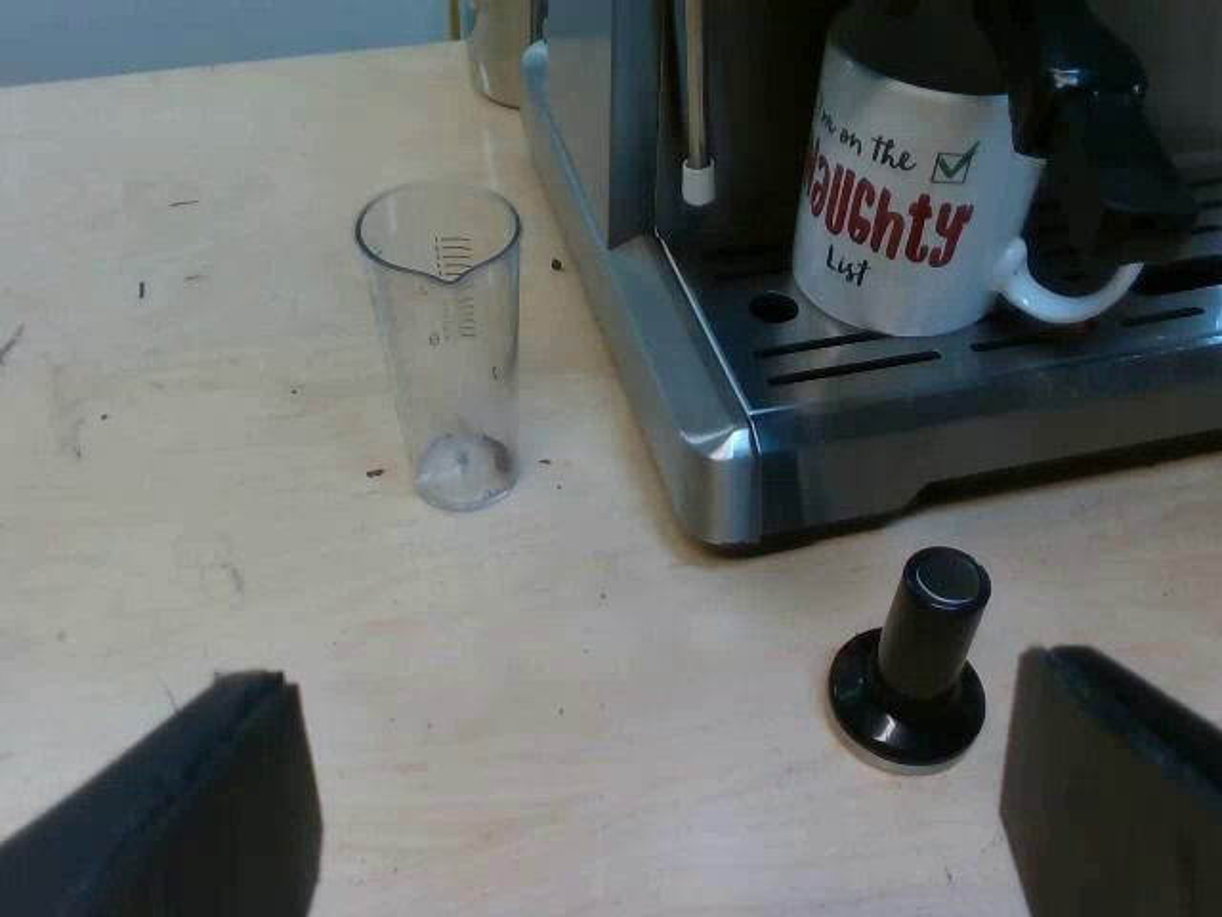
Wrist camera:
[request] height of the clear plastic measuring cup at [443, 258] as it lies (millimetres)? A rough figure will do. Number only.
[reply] 112
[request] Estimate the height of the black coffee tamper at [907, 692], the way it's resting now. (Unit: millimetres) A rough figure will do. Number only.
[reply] 68
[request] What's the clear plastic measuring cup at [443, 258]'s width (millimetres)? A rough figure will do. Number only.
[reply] 43
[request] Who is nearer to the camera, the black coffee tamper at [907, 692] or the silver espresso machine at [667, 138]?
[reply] black coffee tamper
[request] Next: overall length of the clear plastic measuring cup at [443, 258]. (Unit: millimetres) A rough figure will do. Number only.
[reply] 116
